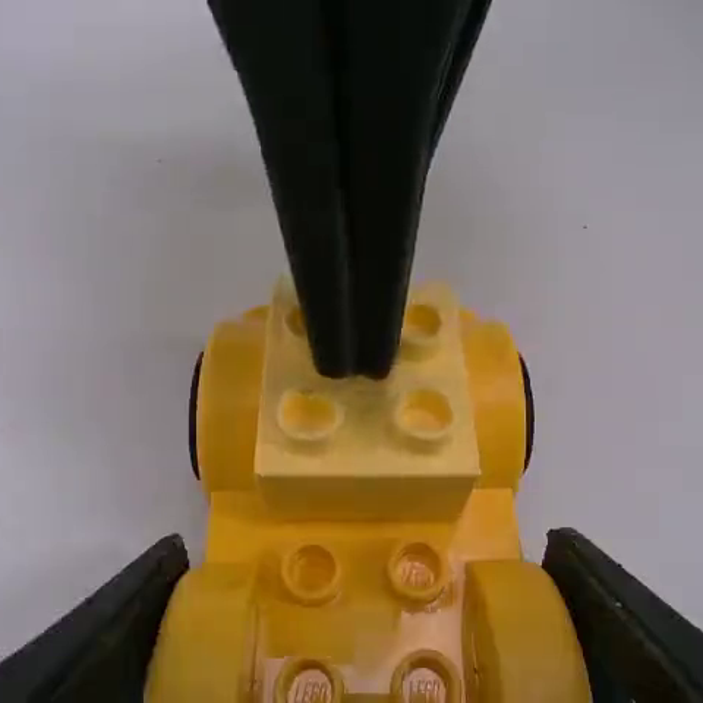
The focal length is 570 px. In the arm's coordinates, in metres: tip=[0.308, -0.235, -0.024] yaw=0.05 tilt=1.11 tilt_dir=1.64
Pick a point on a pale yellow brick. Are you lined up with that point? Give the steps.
Pale yellow brick: at (366, 450)
Spot straight below the gripper: (369, 564)
Offset right in the picture ≈ 0.000 m
Offset up in the picture ≈ 0.007 m
Picture right, in the arm's axes = (cos(yaw), sin(yaw)) = (cos(0.05), sin(0.05)) = (0.999, 0.050)
Picture up, in the arm's axes = (-sin(yaw), cos(yaw)) = (-0.050, 0.999)
Move = offset right × picture right + offset up × picture up = 0.000 × (0.999, 0.050) + 0.007 × (-0.050, 0.999) = (0.000, 0.007) m
New position = tip + move = (0.308, -0.235) + (0.000, 0.007) = (0.308, -0.228) m
Length of the move = √(0.000² + 0.007²) = 0.007 m
Lined up (within 0.02 m)? 0.007 < 0.02, so yes
